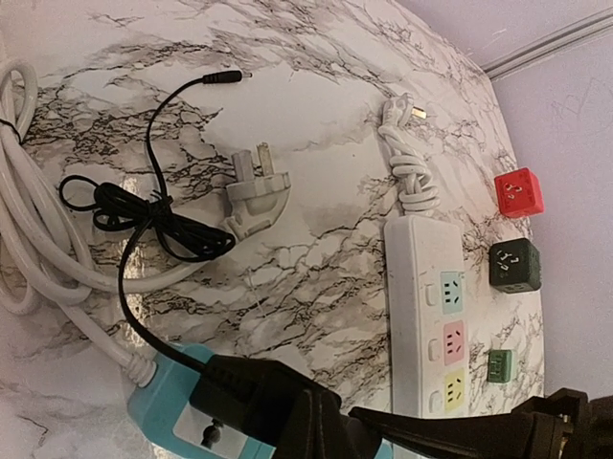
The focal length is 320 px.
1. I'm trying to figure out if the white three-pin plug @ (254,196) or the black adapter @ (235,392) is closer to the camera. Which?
That would be the black adapter.
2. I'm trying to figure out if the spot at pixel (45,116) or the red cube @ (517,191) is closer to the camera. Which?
That would be the spot at pixel (45,116).
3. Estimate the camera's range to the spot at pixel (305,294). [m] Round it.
0.20m.
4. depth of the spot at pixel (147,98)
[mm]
I'd estimate 159mm.
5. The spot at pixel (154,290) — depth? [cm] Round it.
I'd estimate 14cm.
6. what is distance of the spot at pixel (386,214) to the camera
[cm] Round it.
It's roughly 26cm from the lens.
